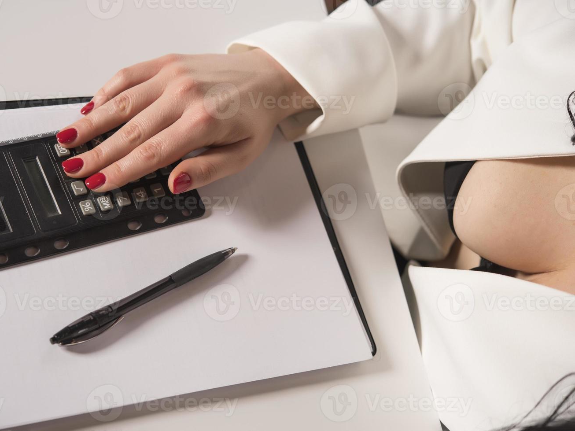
Along the camera's viewing axis, the pen clip seen at 93,333 is 372 millimetres out.
Checking the black calculator seen at 50,200 against the surface at 437,207, the one with less depth is the black calculator seen at 50,200.
The distance of the black ballpoint pen seen at 134,301 from the black calculator seen at 50,200 is about 95 millimetres.
Looking at the black ballpoint pen seen at 134,301 and the surface at 243,75, what sits nearer the lens is the black ballpoint pen seen at 134,301.
